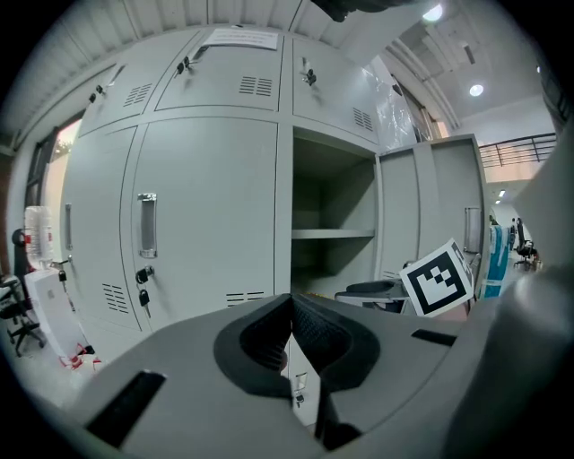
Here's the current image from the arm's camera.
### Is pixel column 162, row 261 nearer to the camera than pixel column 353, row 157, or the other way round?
Pixel column 162, row 261

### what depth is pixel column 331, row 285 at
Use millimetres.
About 518 millimetres

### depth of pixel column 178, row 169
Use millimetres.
About 174 millimetres

